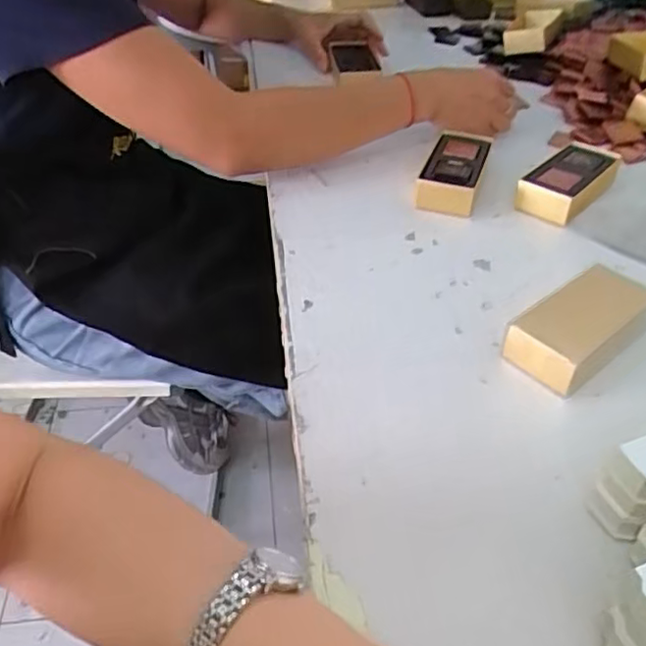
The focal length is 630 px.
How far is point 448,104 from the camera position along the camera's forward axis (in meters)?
0.685

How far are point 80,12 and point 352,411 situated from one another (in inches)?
17.78

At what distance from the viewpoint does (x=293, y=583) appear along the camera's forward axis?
24.7 centimetres

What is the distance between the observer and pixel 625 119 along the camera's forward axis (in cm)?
73.5

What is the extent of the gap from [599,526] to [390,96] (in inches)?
18.49

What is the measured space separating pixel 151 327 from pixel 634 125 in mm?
613

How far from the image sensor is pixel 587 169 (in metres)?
0.620

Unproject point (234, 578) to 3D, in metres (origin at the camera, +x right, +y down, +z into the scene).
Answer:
(-0.034, 0.099, 0.244)

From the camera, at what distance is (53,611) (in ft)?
0.883

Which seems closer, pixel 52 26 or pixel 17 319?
pixel 52 26

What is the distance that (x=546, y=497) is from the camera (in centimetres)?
37.7

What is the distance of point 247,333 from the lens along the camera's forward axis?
0.788 m

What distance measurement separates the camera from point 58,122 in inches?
26.15

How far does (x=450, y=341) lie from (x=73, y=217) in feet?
1.836

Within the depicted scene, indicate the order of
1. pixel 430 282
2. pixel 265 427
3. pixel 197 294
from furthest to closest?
pixel 265 427 > pixel 197 294 > pixel 430 282

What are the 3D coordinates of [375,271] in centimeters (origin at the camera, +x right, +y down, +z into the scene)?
(4.4, -4.3, 53.3)

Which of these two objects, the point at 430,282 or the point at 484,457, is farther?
the point at 430,282

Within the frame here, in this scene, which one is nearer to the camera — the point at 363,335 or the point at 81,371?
the point at 363,335

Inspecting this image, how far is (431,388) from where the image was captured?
1.415ft

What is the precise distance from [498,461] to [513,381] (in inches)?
2.92

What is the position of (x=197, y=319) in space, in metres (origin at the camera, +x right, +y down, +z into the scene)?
(-0.154, -0.004, 0.776)

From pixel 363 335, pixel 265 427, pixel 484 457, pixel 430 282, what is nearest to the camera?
pixel 484 457

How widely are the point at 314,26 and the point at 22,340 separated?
0.599 m
